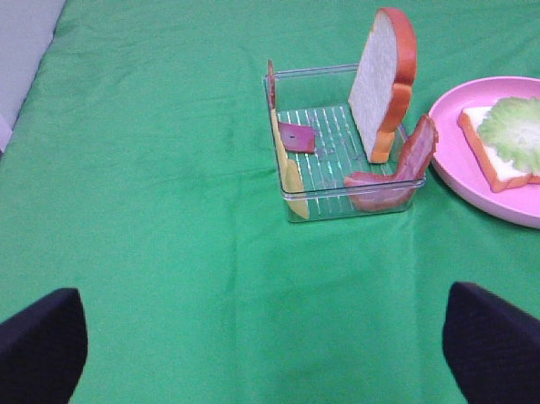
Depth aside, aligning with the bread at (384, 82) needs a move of 12.1 cm to the right and 2.3 cm up.
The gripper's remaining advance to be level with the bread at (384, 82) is 34.1 cm.
